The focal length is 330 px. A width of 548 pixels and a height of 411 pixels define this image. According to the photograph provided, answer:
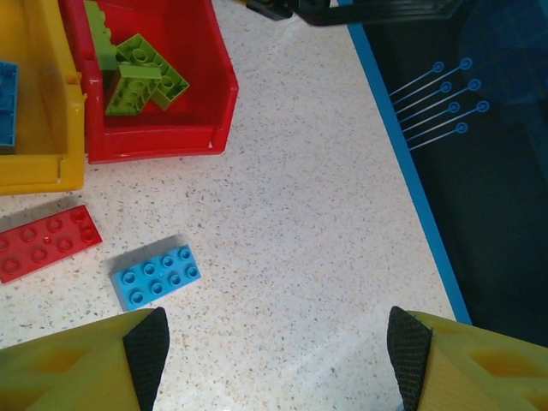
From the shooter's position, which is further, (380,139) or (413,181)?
(413,181)

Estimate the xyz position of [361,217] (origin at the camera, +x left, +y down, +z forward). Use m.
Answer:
(-0.124, 0.018, 0.470)

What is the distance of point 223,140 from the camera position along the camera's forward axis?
1.030ft

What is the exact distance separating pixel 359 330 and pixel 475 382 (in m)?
0.38

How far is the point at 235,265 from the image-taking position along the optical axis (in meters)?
0.33

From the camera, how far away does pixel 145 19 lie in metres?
0.34

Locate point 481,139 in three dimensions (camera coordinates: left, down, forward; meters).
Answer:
(-0.333, -0.104, 0.530)

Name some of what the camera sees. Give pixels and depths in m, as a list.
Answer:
- red brick (43, 242): 0.226 m
- yellow bin (34, 171): 0.217 m
- blue brick (157, 276): 0.266 m

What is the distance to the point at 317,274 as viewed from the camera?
1.289ft

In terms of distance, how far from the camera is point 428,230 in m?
0.58

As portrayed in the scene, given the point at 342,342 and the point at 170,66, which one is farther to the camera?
the point at 342,342

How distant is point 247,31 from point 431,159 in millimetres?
386

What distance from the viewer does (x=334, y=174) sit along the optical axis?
0.46 m

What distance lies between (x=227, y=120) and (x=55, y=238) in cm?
16.6

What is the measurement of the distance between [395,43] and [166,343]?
0.66m

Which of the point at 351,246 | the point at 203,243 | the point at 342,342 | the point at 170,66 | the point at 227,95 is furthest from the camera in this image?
the point at 351,246

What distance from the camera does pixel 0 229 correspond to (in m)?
0.23

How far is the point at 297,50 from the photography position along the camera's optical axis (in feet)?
1.59
